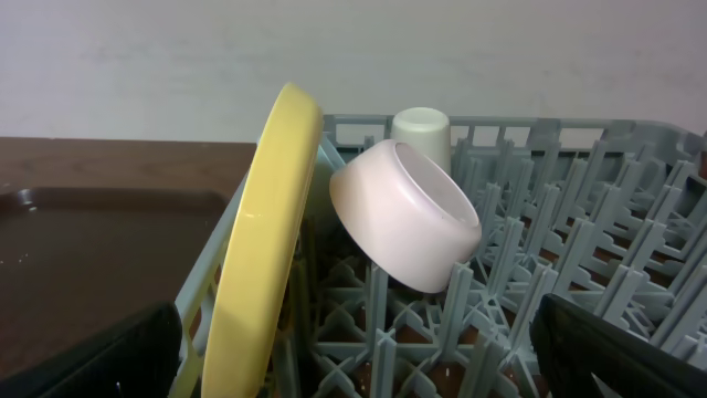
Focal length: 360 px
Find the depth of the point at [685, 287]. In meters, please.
0.308
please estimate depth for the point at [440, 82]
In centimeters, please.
55.6
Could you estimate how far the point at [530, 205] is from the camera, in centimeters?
40.2
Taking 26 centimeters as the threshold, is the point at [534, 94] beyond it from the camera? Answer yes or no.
yes
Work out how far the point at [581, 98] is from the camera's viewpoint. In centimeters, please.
56.1
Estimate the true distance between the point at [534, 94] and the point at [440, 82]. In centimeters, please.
15.0
